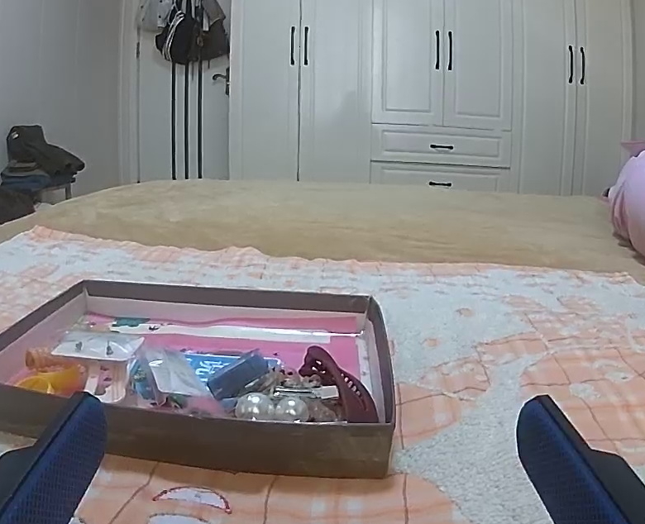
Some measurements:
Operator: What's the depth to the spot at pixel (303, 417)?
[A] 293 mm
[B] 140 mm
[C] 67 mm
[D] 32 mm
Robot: A
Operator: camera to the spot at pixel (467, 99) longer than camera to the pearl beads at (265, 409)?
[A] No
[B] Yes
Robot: B
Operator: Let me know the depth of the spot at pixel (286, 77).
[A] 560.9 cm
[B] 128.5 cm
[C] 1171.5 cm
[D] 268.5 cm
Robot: D
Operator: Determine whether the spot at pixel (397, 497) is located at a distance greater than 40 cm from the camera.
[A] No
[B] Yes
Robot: A
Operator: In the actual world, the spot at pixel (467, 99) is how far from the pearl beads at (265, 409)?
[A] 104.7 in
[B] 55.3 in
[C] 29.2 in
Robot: A
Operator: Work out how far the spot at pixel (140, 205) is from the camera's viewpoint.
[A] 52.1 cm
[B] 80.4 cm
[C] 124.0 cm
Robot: C
